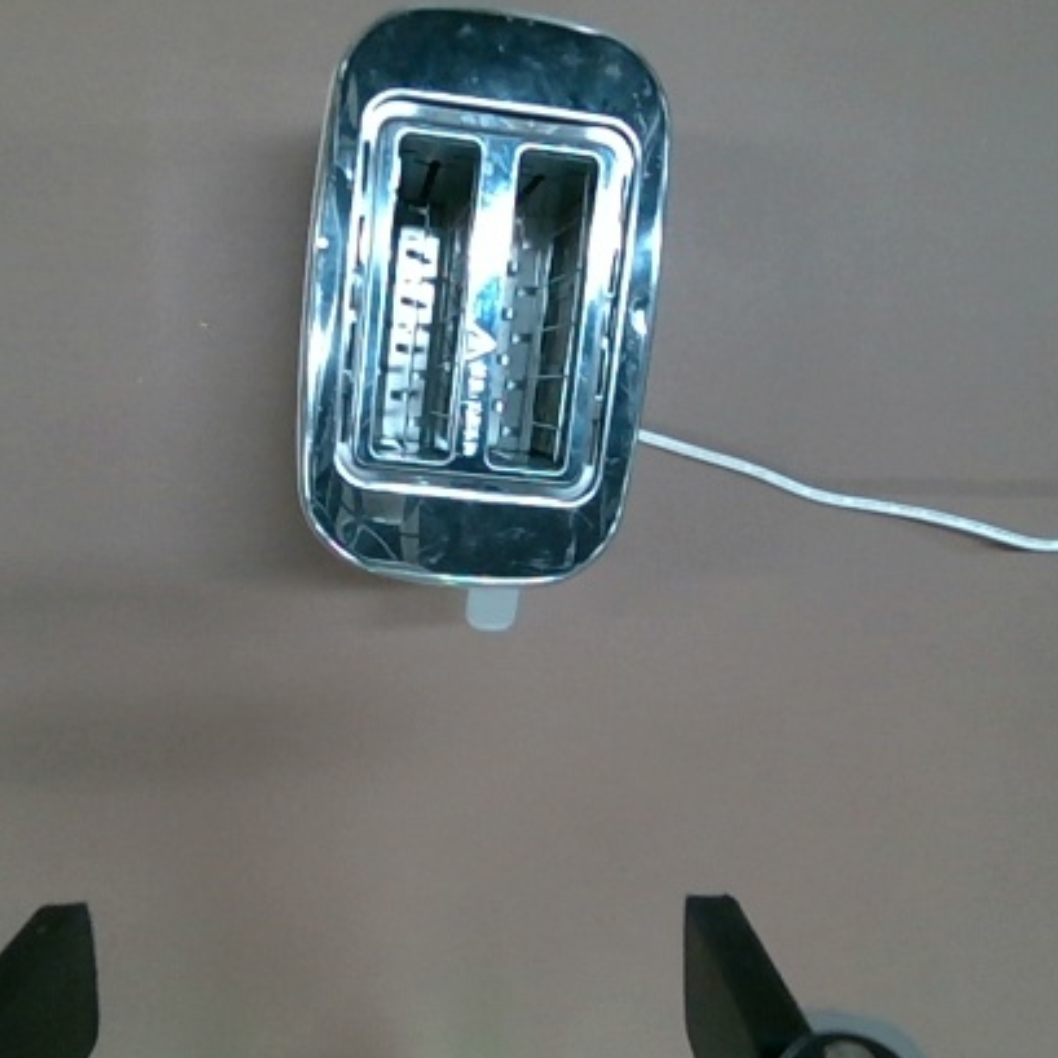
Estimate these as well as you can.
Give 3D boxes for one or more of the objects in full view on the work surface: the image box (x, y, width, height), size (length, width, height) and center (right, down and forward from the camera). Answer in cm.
- silver toaster: [297, 8, 370, 579], [24.2, 15.0, 18.2], [-3.5, -10.8, 52.7] cm

